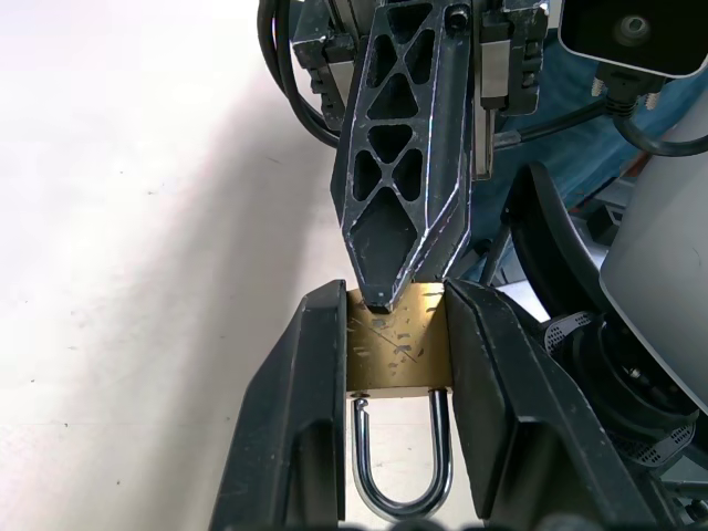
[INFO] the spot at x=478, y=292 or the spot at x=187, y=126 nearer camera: The spot at x=478, y=292
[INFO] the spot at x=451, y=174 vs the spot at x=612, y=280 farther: The spot at x=612, y=280
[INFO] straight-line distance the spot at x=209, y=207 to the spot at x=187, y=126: 2.7 inches
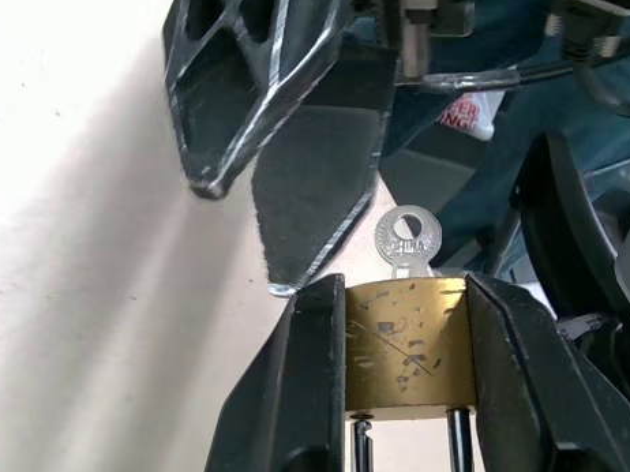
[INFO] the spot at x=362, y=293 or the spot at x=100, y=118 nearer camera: The spot at x=362, y=293
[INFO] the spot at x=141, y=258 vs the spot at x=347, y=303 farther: The spot at x=141, y=258
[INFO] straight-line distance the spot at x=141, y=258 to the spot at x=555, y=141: 14.6 inches
